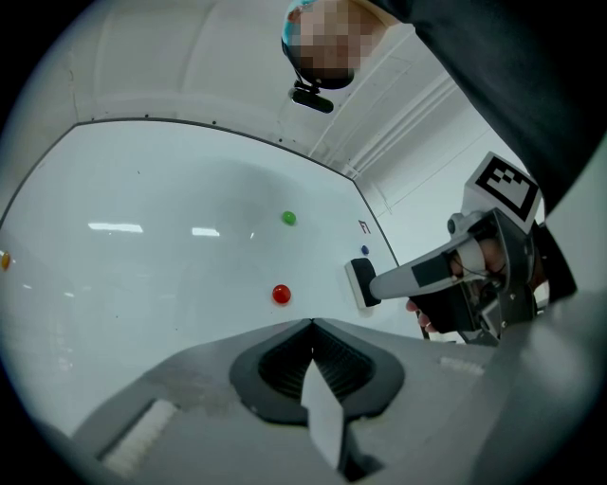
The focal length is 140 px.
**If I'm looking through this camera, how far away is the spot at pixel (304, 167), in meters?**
About 0.481 m.

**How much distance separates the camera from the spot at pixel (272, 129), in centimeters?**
I'd estimate 191.4 cm.

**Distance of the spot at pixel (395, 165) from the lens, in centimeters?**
Maybe 192.0 cm.

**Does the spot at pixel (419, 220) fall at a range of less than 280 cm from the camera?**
Yes

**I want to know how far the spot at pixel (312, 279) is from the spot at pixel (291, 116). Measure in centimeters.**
About 258.8 cm.

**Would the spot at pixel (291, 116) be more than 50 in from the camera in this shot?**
Yes

